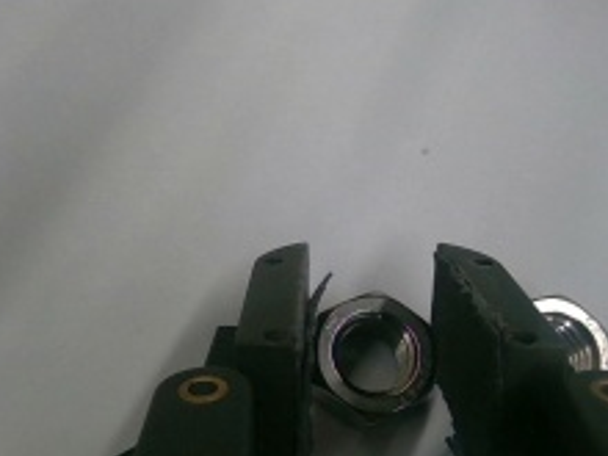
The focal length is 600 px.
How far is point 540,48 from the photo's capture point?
156 millimetres

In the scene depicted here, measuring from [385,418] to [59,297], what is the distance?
0.064 meters

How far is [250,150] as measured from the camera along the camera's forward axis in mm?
132

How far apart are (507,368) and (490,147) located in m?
0.080

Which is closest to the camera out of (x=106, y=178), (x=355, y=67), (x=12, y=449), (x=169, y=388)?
(x=169, y=388)

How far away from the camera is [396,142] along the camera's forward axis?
13.8 centimetres

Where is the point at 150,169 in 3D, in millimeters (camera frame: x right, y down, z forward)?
(-32, -12, 127)

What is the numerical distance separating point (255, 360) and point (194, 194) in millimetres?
59

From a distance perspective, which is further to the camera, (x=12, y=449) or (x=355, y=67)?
(x=355, y=67)

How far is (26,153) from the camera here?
0.126 metres

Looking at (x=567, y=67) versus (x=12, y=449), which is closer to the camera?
(x=12, y=449)

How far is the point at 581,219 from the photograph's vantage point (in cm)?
13.4

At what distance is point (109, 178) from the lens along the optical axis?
0.125m

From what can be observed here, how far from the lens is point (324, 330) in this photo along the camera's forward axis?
0.092 m

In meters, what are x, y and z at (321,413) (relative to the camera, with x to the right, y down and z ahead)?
(0.003, 0.029, 0.093)

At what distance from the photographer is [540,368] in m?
0.071

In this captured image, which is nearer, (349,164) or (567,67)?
(349,164)

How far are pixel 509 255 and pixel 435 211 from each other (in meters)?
0.019

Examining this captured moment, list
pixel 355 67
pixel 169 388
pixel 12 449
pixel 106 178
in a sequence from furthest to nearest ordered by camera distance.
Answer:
pixel 355 67, pixel 106 178, pixel 12 449, pixel 169 388

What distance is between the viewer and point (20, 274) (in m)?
0.114

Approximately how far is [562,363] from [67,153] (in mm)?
103

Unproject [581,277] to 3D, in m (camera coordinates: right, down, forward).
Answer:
(0.060, 0.011, 0.128)
